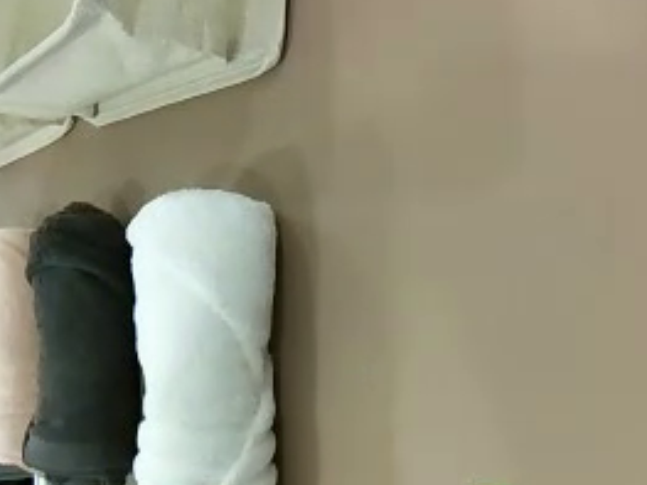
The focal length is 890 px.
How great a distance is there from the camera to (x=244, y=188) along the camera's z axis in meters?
0.548

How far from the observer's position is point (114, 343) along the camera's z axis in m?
0.613

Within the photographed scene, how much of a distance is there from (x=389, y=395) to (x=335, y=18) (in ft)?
0.675

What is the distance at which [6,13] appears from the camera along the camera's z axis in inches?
26.47

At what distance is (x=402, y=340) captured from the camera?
1.432 ft

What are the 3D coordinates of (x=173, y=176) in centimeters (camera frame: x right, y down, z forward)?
(-10.5, -4.7, 62.0)

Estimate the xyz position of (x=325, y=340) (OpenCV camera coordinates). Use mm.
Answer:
(2, 53, 483)

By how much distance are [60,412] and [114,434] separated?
0.145 feet

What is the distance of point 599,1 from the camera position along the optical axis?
35.2cm

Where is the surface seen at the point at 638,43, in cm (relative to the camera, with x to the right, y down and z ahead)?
(12.7, -8.0, 33.7)

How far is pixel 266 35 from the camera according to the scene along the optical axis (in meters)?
0.512

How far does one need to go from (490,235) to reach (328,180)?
120 millimetres

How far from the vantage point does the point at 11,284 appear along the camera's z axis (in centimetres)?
75.3

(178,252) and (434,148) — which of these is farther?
(178,252)

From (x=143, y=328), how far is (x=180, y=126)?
177 millimetres

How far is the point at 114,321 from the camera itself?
0.618m

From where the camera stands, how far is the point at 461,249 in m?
0.410

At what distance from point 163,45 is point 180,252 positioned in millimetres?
116

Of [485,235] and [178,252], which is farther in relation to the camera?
[178,252]

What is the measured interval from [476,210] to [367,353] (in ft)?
0.330
